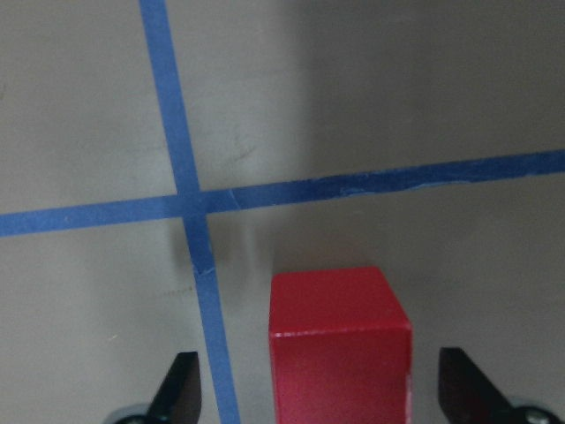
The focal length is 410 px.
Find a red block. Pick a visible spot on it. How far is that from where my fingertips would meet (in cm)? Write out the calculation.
Where the fingertips would meet: pixel (316, 360), depth: about 16.0 cm
Red block: pixel (340, 330), depth: about 14.4 cm
Forward = object depth - fingertip depth = 14.4 - 16.0 = -1.6 cm
Right of the fingertips: about 0.7 cm
Down from the fingertips: about -1.6 cm
Total distance = sqrt(forward^2 + right^2 + down^2) = sqrt((-1.6)^2 + 0.7^2 + (-1.6)^2) = 2.4 cm
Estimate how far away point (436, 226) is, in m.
0.181
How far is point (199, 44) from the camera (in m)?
0.161
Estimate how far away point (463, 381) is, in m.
0.131
